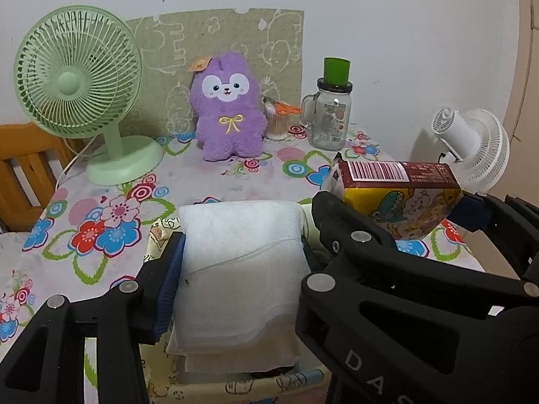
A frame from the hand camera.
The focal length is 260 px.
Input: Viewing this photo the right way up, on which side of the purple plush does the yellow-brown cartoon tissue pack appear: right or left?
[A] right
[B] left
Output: [A] right
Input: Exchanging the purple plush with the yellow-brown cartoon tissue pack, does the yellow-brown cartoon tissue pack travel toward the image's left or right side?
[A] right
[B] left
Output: [B] left
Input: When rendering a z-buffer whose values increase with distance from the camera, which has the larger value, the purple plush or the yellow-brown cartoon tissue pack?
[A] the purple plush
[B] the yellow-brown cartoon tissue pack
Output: [A] the purple plush
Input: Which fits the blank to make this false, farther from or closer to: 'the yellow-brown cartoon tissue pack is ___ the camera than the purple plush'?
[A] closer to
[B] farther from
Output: [B] farther from
